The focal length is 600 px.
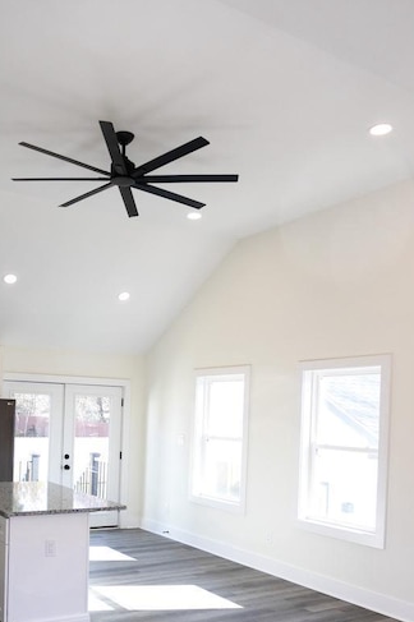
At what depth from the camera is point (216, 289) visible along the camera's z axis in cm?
729

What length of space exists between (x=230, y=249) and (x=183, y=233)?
0.78 metres

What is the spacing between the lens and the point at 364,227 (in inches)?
222

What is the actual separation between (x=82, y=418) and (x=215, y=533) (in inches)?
95.1

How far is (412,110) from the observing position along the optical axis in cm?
416

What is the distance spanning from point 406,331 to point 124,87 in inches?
114

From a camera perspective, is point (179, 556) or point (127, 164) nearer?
point (127, 164)

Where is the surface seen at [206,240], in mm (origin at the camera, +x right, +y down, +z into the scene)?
(-34, -742, 6891)

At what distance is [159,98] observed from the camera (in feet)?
12.9

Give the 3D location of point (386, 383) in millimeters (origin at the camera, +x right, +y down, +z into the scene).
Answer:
(1471, 635, 5147)

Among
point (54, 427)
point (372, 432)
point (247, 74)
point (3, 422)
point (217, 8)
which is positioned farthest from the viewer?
point (54, 427)

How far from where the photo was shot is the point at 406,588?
4.68m

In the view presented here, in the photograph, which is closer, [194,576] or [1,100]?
[1,100]

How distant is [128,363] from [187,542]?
8.65 ft

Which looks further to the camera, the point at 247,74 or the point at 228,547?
the point at 228,547

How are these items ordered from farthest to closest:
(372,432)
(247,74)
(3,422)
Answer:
(3,422)
(372,432)
(247,74)

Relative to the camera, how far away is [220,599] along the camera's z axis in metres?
4.87

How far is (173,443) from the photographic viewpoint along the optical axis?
7.72 meters

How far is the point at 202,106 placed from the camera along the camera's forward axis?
404 cm

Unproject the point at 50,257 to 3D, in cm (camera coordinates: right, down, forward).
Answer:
(-165, -55, 627)

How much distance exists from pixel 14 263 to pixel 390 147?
3.68 meters

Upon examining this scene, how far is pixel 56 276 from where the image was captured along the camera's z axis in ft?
21.4

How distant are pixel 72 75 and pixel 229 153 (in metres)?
1.49
